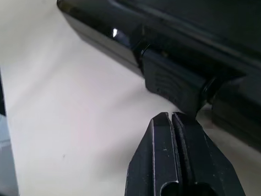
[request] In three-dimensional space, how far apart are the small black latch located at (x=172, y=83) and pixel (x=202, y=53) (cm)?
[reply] It's about 1.7 cm.
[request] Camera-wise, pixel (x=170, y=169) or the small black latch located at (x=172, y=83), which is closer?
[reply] Pixel (x=170, y=169) is closest.
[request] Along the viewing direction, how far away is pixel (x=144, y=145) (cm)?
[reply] It's 7.0 cm away.
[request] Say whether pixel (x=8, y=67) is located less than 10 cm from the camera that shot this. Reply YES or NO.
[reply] NO
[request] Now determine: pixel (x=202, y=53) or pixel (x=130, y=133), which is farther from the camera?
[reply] Pixel (x=130, y=133) is further away.
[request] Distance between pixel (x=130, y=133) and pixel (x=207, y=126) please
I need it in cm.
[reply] Looks like 4.1 cm.
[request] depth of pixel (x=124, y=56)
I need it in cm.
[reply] Somewhere near 11.1 cm.
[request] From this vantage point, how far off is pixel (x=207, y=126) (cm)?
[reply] Maybe 10.4 cm.
